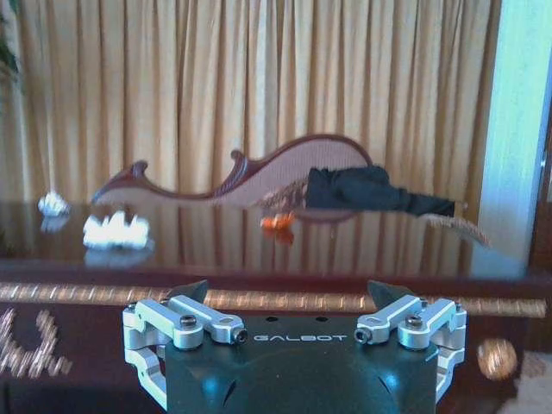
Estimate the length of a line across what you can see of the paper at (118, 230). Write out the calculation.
Physical span ≈ 8.0 cm
Opposite edges: (83, 230), (149, 230)
Span in the image = 149 - 83 = 66 px
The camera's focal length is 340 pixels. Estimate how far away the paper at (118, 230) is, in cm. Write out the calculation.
Distance = focal length × physical span / span in the image = 340 × 8.0 / 66 = 41.2 cm
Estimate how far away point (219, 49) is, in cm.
232.5
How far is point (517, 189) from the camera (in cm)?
175.3
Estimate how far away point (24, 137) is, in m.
2.344
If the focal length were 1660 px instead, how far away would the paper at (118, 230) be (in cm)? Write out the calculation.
Distance = focal length × physical span / span in the image = 1660 × 8.0 / 66 = 201.2 cm
